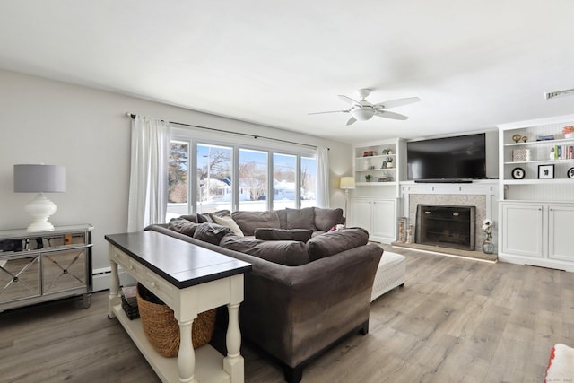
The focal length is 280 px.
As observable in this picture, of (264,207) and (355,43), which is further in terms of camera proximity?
(264,207)

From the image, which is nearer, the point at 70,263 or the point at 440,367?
the point at 440,367

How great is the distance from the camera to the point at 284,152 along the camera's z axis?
18.4 feet

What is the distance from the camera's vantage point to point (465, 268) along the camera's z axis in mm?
4355

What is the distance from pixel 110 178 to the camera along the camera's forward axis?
135 inches

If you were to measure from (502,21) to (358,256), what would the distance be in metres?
1.92

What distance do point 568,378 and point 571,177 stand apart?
13.1 ft

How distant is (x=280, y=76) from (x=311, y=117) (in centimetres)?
165

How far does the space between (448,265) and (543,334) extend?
2.26 metres

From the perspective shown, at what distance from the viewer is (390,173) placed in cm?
668

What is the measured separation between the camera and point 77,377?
181 cm

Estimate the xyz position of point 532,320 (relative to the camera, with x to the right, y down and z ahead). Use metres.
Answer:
(2.31, 1.21, 2.59)

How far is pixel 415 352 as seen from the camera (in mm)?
2082

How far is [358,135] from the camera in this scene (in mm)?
6043

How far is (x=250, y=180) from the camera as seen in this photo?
5055 millimetres

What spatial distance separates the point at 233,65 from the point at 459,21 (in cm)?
185

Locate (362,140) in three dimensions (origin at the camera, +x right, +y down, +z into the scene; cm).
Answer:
(183, -123, 665)

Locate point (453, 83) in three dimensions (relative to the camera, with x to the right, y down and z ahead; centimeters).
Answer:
(183, -118, 303)

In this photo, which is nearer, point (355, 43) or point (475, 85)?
point (355, 43)

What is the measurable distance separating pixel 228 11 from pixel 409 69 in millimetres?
1792

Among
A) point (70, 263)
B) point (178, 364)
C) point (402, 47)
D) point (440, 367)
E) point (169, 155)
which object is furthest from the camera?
point (169, 155)

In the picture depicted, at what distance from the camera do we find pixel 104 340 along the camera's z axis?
2248mm

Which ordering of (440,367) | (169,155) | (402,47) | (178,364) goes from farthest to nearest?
(169,155)
(402,47)
(440,367)
(178,364)
